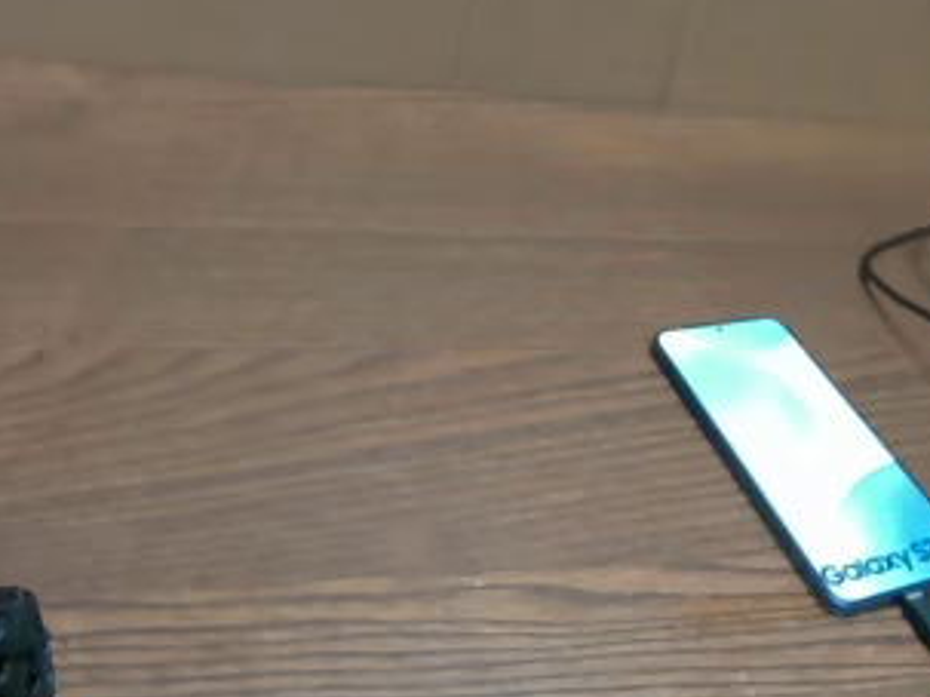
Length of the phone?
A. 7.6 centimeters
B. 15.3 centimeters
B.
